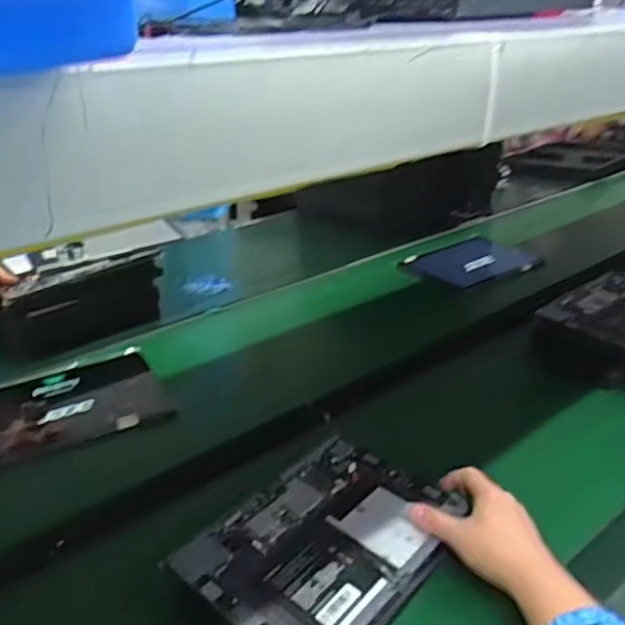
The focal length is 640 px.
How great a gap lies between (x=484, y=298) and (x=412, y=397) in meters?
0.214

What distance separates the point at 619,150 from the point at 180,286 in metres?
1.203

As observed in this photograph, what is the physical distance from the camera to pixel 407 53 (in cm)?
26.3

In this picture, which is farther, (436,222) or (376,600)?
(436,222)

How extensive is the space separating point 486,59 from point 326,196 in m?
1.219

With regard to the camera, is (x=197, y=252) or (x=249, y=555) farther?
(x=197, y=252)

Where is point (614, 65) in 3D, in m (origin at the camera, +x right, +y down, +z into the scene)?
(0.608, -0.502, 1.327)

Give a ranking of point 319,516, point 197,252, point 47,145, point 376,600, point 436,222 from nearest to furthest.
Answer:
point 47,145 < point 376,600 < point 319,516 < point 436,222 < point 197,252

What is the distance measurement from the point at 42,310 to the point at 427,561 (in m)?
0.627

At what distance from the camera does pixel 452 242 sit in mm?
1321

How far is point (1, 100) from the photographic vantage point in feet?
0.555

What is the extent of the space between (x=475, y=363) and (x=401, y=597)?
0.559 m

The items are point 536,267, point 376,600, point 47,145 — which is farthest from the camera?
point 536,267

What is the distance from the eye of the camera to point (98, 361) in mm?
926

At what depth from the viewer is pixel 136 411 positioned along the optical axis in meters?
0.820

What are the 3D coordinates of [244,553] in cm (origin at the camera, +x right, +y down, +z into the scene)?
(-6.2, 21.4, 59.3)

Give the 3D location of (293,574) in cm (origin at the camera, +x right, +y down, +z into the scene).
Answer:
(-1.8, 22.5, 57.9)

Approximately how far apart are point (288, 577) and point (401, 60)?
0.458 meters

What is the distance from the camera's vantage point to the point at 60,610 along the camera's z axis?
0.751m

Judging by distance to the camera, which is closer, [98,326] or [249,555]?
[249,555]

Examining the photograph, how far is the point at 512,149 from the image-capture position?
2.074 meters

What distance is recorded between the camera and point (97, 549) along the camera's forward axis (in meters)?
0.784

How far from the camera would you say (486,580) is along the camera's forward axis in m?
0.589
